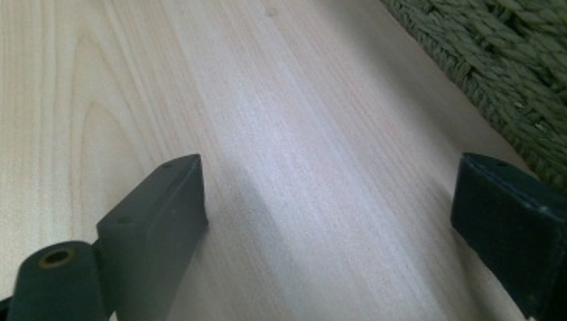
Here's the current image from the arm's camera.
1. Which is farther out, the spot at column 248, row 16 or the basket wall located at column 544, row 67?
The spot at column 248, row 16.
2. What's the camera's distance to the spot at column 41, row 201? (Unit: millimeters)
110 millimetres.
3. How far does the spot at column 346, row 105 lie from the point of view of this shot? (Unit: millimeters)
122 millimetres.
